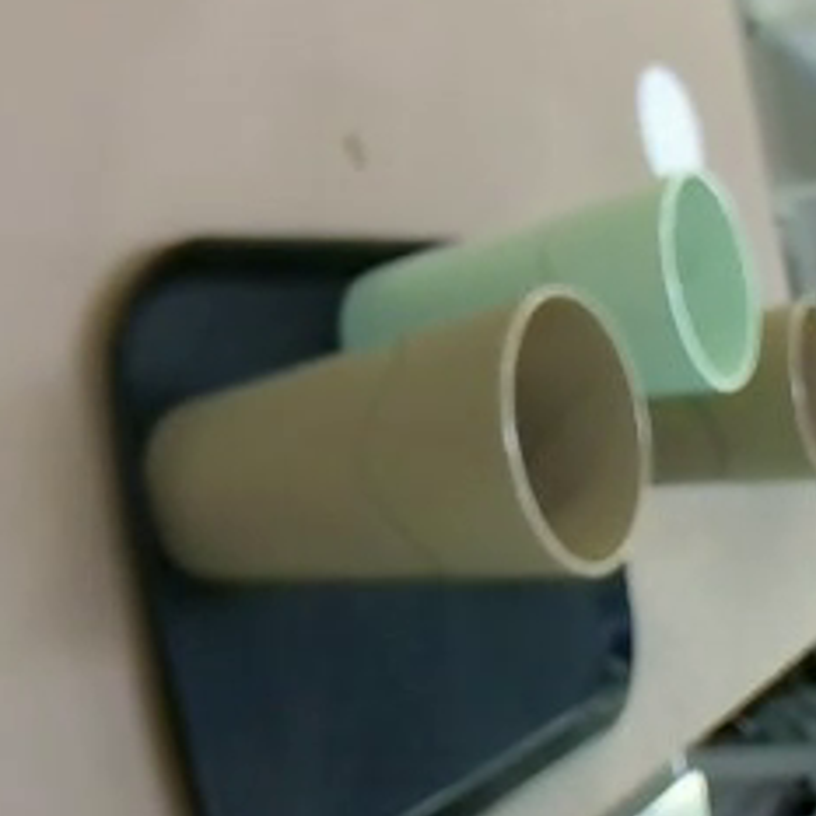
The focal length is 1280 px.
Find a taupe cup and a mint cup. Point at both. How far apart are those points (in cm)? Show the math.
Taupe cup: pixel (471, 446), depth ~ 35.0 cm
Mint cup: pixel (656, 253), depth ~ 44.7 cm
Gap across the image ~ 9.7 cm
Depth gap = 44.7 - 35.0 = 9.7 cm
Distance = sqrt(gap across the image**2 + depth gap**2) = sqrt(9.7**2 + 9.7**2) = 13.7 cm
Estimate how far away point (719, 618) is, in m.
0.852
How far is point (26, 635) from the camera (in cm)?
38.6
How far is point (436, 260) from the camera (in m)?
0.515
